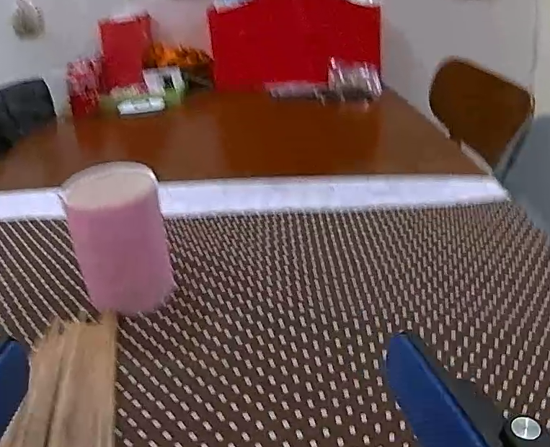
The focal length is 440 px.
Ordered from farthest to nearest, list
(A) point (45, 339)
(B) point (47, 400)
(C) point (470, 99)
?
(C) point (470, 99)
(A) point (45, 339)
(B) point (47, 400)

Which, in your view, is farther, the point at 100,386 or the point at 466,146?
the point at 466,146

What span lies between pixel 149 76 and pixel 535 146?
88.5 centimetres

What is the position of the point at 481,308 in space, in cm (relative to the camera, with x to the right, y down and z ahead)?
(18.4, 7.4, 35.6)

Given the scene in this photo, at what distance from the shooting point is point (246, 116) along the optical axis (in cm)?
85.8

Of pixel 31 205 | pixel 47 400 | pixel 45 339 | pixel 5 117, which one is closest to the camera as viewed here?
pixel 47 400

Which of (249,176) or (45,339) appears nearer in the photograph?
(45,339)

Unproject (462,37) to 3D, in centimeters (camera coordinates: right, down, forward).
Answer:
(57.9, -54.3, 116.6)

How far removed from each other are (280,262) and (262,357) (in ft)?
0.39

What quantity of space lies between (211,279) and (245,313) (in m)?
0.06

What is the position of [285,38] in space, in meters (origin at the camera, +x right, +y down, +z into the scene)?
(0.035, -0.427, 0.972)

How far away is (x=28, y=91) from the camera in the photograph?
0.92 meters

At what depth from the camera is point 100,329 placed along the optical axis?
34.0 cm

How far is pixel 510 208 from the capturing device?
19.80 inches

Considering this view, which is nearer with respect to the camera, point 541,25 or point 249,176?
point 249,176

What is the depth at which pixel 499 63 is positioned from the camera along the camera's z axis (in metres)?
1.20

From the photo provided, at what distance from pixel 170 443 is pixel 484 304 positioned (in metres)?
0.28

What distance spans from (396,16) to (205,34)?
0.55 m

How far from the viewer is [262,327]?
1.158 feet

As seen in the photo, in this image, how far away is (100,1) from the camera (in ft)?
3.52

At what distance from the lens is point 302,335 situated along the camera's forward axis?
0.34m

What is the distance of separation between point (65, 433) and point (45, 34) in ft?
4.03

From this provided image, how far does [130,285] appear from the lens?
0.35 meters
